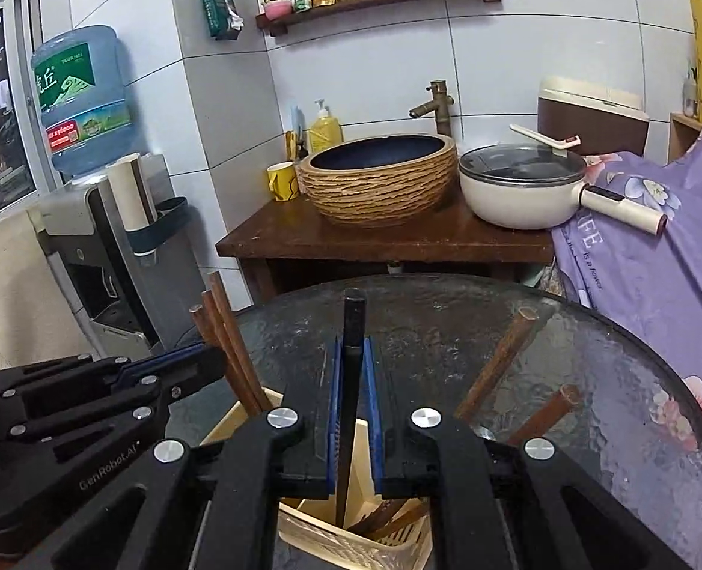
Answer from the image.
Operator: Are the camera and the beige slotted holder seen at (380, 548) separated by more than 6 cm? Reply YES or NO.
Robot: YES
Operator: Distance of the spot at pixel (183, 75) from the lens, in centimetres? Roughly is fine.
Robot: 74 cm
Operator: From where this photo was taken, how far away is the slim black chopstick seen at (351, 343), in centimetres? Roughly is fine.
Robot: 12 cm
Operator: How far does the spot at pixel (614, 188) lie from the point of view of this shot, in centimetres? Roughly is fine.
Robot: 55 cm
